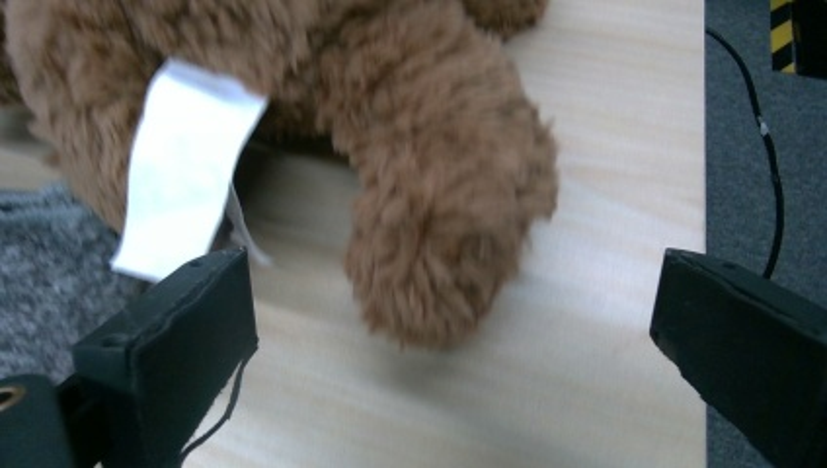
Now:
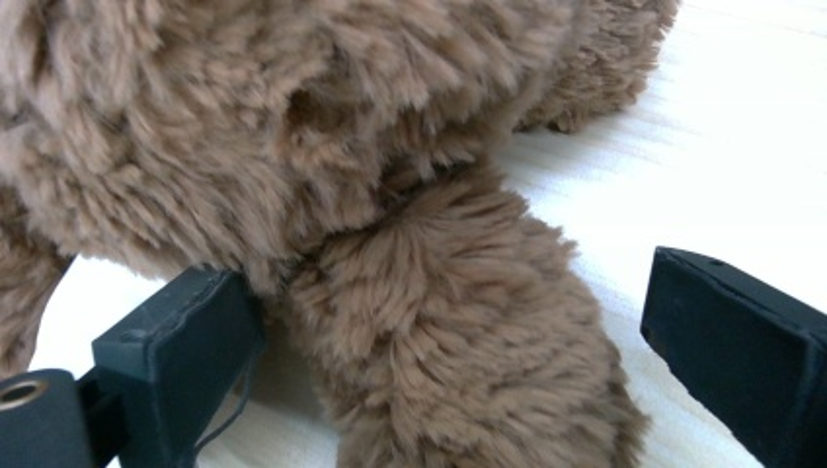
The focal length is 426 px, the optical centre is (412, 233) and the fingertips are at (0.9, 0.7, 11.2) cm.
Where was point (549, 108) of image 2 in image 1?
[481, 7]
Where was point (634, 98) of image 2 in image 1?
[542, 12]
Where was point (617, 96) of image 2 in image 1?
[529, 7]
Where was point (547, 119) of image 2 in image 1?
[483, 22]
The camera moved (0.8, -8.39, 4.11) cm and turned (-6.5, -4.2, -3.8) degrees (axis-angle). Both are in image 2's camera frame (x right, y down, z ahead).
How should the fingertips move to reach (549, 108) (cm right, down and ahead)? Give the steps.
Match in image 1: (481, 7)
Lens distortion: small
Without the rotation = (481, 7) rotated by (6.5, 4.2, 3.8) degrees = (538, -57)
Shift in y = -57 - 108 = -165 px
Pixels from centre = -57 - 233 = -290 px
Depth = (focal length * move down - pixels from centre * move ahead) / shift = (426 * (-8.39) - (-290) * 4.11) / (-165) = (-3574.14 - (-1191.9)) / (-165) = -2382.24 / (-165) = 14.4 cm
Right of the camera = (x - centre x) * depth / focal length = (549 - 412) * 14.4 / 426 = 4.6 cm
Down from the camera = (y - centre y) * depth / focal length = (108 - 233) * 14.4 / 426 = -4.2 cm
From the fingertips = (right, down, depth) - fingertips = (4.6, -4.2, 14.4) - (0.9, 0.7, 11.2) = (3.7, -4.9, 3.2) cm
Between the fingers? no
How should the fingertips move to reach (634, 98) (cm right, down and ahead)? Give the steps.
Match in image 1: (542, 12)
Lens distortion: small
Without the rotation = (542, 12) rotated by (6.5, 4.2, 3.8) degrees = (605, -50)
Shift in y = -50 - 98 = -148 px
Pixels from centre = -50 - 233 = -283 px
Depth = (focal length * move down - pixels from centre * move ahead) / shift = (426 * (-8.39) - (-283) * 4.11) / (-148) = (-3574.14 - (-1163.13)) / (-148) = -2411.01 / (-148) = 16.3 cm
Right of the camera = (x - centre x) * depth / focal length = (634 - 412) * 16.3 / 426 = 8.5 cm
Down from the camera = (y - centre y) * depth / focal length = (98 - 233) * 16.3 / 426 = -5.2 cm
From the fingertips = (right, down, depth) - fingertips = (8.5, -5.2, 16.3) - (0.9, 0.7, 11.2) = (7.6, -5.9, 5.1) cm
Between the fingers? no
